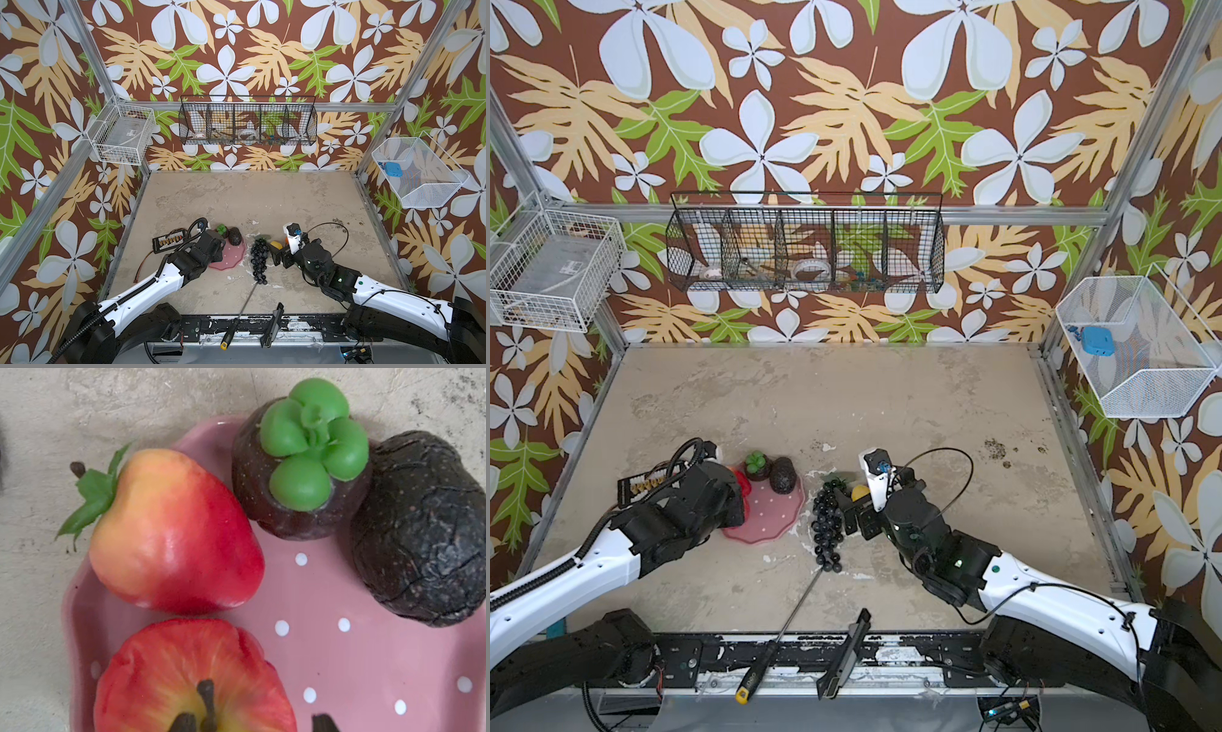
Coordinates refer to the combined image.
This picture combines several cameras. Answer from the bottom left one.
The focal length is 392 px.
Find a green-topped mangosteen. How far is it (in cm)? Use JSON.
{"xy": [301, 463], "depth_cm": 14.4}
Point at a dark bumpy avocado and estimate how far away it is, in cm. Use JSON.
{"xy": [425, 529], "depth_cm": 15.1}
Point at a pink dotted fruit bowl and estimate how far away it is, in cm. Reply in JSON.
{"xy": [374, 656], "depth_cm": 19.1}
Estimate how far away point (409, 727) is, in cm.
18.6
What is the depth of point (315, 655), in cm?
18.6
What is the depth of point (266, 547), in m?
0.194
